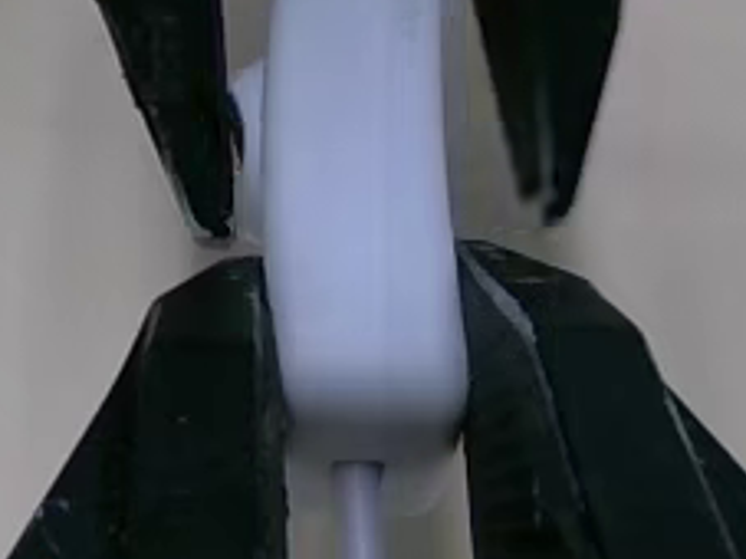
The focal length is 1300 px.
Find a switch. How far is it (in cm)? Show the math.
Location: (356, 179)
Edges: (257, 176), (444, 172)
Span in pixels = √((444 − 257)² + (176 − 172)²) = 187 px
True span ≈ 1.3 cm
Depth = focal length × true span / span in pixels = 1300 × 1.3 / 187 = 9.0 cm
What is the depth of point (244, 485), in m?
0.069
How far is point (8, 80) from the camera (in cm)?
23.1
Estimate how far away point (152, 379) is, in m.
0.076
